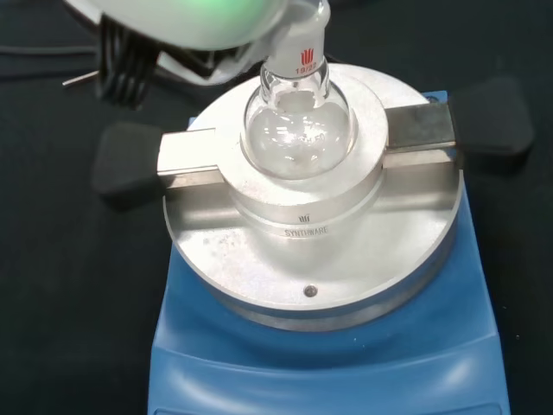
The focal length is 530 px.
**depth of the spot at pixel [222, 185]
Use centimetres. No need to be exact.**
26cm.

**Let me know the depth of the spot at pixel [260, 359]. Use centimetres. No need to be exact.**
26cm.

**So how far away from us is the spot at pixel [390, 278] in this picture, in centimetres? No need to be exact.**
24cm.

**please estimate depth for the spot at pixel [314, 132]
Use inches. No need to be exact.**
9in.

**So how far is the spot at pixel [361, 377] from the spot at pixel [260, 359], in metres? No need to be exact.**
0.05m.

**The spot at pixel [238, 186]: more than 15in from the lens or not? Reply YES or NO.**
NO.

